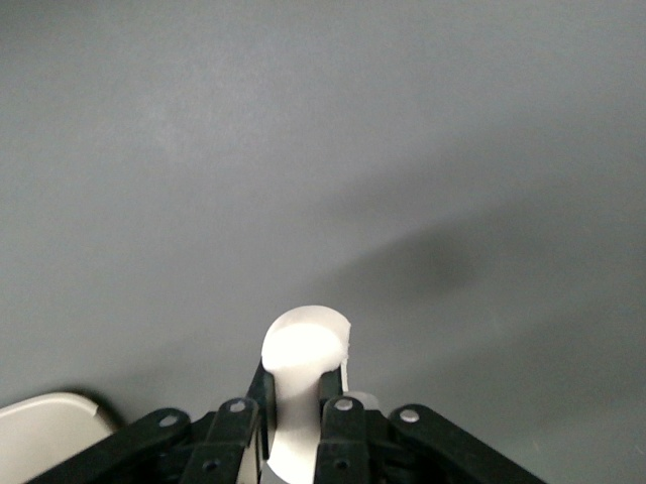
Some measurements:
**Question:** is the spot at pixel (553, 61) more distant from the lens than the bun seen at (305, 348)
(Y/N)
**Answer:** Y

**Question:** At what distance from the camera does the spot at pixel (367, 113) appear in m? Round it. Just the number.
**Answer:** 0.34

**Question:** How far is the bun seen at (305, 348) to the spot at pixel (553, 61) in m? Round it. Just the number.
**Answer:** 0.34

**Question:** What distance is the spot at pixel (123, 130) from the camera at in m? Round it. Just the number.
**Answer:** 0.34

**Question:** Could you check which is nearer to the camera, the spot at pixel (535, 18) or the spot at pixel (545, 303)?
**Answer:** spot at pixel (535, 18)

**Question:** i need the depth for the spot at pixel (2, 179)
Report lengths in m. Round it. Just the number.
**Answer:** 0.35

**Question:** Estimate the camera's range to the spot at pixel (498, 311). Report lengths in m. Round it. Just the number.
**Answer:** 0.39

